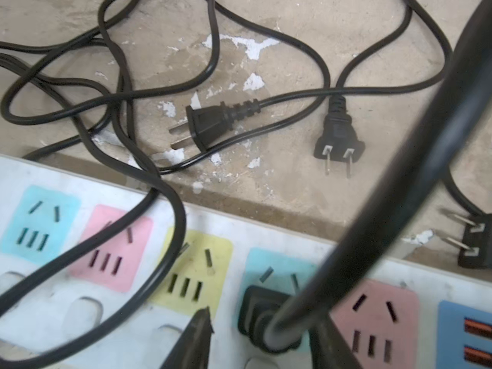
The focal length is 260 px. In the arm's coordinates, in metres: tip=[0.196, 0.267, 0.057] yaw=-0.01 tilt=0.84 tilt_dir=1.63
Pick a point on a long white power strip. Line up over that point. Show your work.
Long white power strip: at (453, 340)
Spot straight below the gripper: (260, 319)
Error right in the image ≈ 0.079 m
Error up in the image ≈ -0.007 m
Image right, in the arm's axes = (cos(yaw), sin(yaw)) = (cos(-0.01), sin(-0.01)) = (1.000, -0.010)
Image up, in the arm's axes = (-sin(yaw), cos(yaw)) = (0.010, 1.000)
Move = error right × image right + error up × image up = 0.079 × (1.000, -0.010) + (-0.007) × (0.010, 1.000) = (0.079, -0.008) m
Target = tip + move = (0.196, 0.267) + (0.079, -0.008) = (0.275, 0.259) m
Distance to move = √(0.079² + (-0.008)²) = 0.079 m
Already lined up (within 0.02 m)? 0.079 ≥ 0.02, so no
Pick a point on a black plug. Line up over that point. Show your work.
Black plug: at (210, 121)
Spot straight below the gripper: (260, 319)
Error right in the image ≈ -0.031 m
Error up in the image ≈ 0.099 m
Image right, in the arm's axes = (cos(yaw), sin(yaw)) = (cos(-0.01), sin(-0.01)) = (1.000, -0.010)
Image up, in the arm's axes = (-sin(yaw), cos(yaw)) = (0.010, 1.000)
Move = error right × image right + error up × image up = -0.031 × (1.000, -0.010) + 0.099 × (0.010, 1.000) = (-0.030, 0.099) m
Target = tip + move = (0.196, 0.267) + (-0.030, 0.099) = (0.166, 0.366) m
Distance to move = √((-0.030)² + 0.099²) = 0.103 m
Already lined up (within 0.02 m)? 0.103 ≥ 0.02, so no
